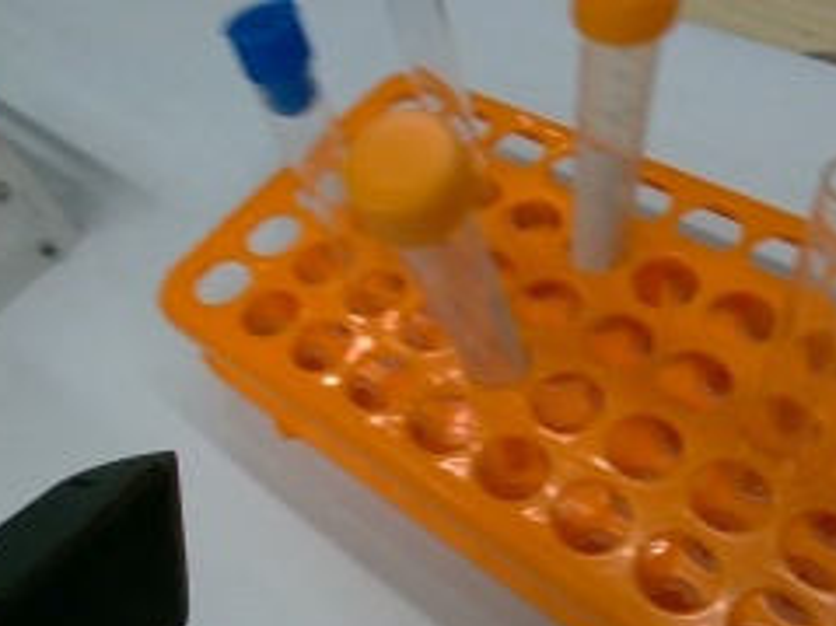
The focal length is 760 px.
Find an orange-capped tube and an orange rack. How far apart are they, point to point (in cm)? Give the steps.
Orange-capped tube: pixel (411, 166), depth ≈ 12.1 cm
Orange rack: pixel (578, 477), depth ≈ 17.8 cm
Difference in the image plane ≈ 6.4 cm
Depth difference = 17.8 − 12.1 = 5.7 cm
Distance = √(difference in the image plane² + depth difference²) = √(6.4² + 5.7²) = 8.6 cm
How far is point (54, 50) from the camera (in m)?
0.409
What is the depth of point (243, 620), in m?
0.225
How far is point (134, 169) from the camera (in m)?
0.344
